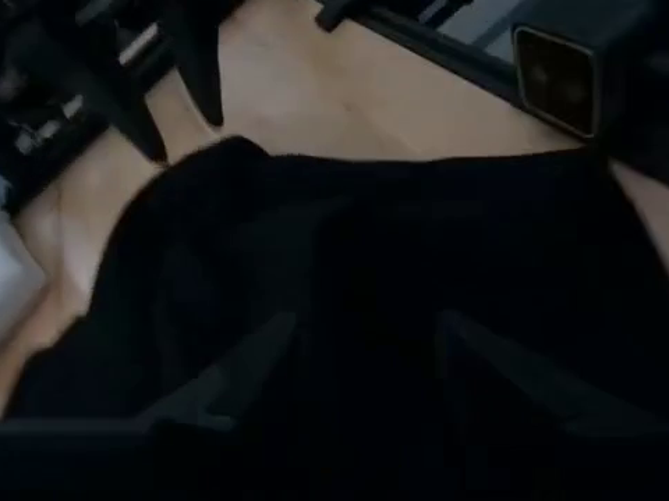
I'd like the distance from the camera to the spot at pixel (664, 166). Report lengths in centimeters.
Approximately 17.3 cm.

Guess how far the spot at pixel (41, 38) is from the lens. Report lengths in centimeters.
Approximately 20.6 cm.

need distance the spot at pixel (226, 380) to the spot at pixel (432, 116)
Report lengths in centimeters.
Approximately 22.6 cm.

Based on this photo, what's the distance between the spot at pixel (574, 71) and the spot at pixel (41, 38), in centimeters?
Approximately 23.0 cm.

